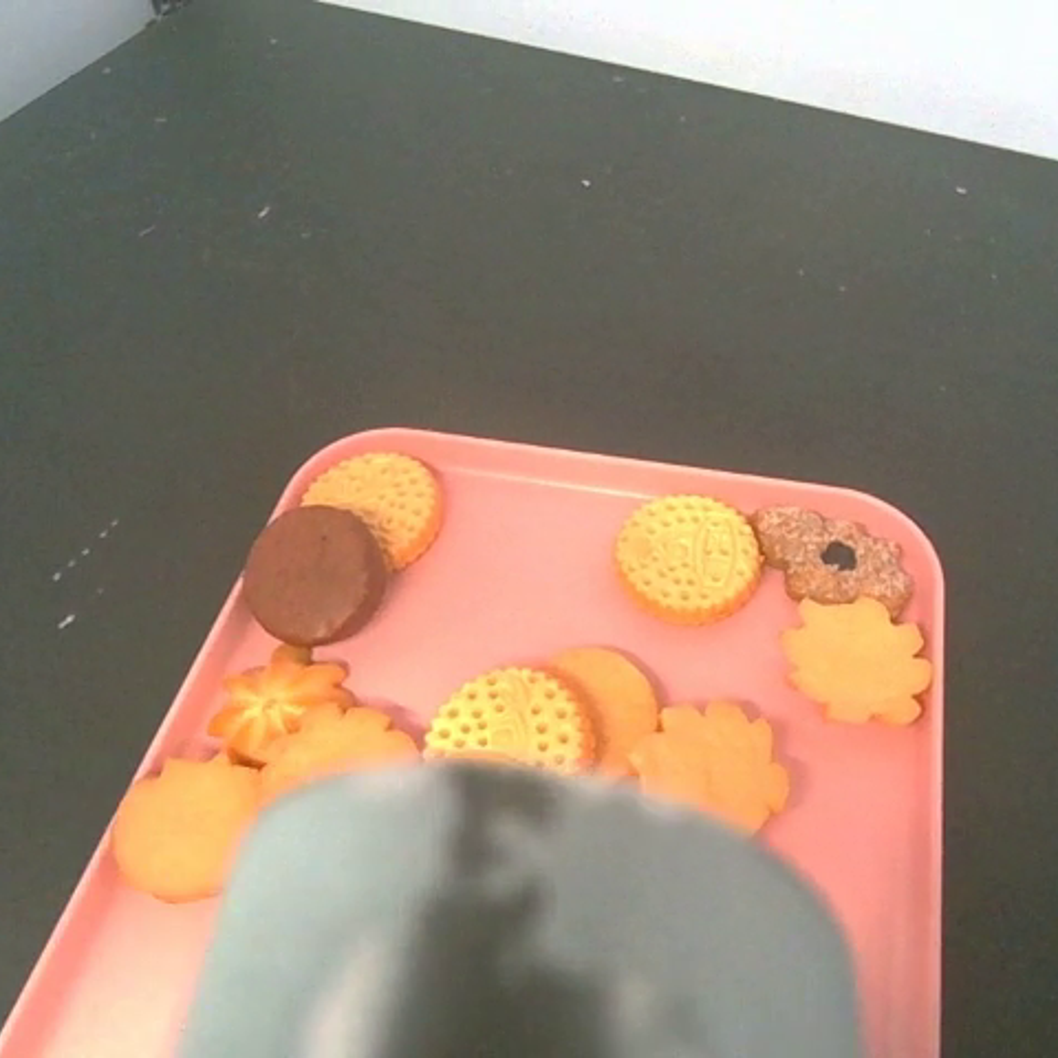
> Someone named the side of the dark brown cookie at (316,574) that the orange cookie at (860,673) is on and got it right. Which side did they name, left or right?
right
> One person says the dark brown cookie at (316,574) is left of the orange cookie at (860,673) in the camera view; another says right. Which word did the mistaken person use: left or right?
right
